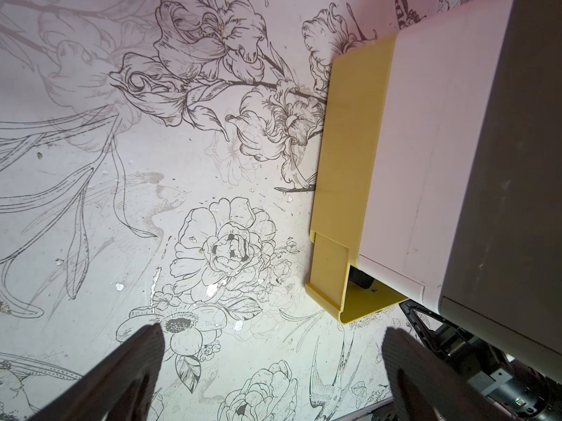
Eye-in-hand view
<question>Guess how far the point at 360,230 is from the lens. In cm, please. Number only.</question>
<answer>21.6</answer>
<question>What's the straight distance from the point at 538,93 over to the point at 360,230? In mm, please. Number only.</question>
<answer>132</answer>
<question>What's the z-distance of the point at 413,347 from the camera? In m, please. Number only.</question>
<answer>0.086</answer>
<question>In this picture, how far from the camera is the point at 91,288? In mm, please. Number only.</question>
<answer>183</answer>
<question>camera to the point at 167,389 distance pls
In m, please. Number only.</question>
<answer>0.236</answer>
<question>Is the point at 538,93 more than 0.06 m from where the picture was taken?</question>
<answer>yep</answer>
